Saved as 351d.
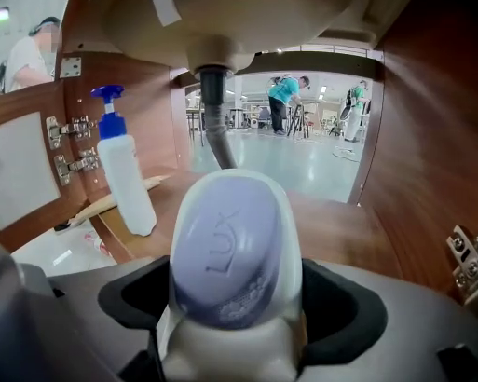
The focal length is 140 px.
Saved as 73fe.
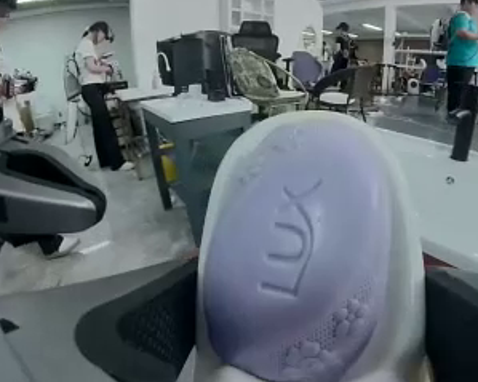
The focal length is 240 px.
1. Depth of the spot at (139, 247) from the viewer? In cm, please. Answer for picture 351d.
13.6 centimeters
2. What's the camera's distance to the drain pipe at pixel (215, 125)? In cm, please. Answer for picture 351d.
20.2 centimeters
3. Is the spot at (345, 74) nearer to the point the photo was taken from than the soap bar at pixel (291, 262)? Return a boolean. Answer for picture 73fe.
false
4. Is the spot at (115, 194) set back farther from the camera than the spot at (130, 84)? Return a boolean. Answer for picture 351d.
false
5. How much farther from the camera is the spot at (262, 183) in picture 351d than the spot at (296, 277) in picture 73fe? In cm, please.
2.6 centimeters
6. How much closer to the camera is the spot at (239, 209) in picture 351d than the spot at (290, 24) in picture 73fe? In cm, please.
396.6 centimeters
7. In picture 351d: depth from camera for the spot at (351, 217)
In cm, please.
19.1 centimeters
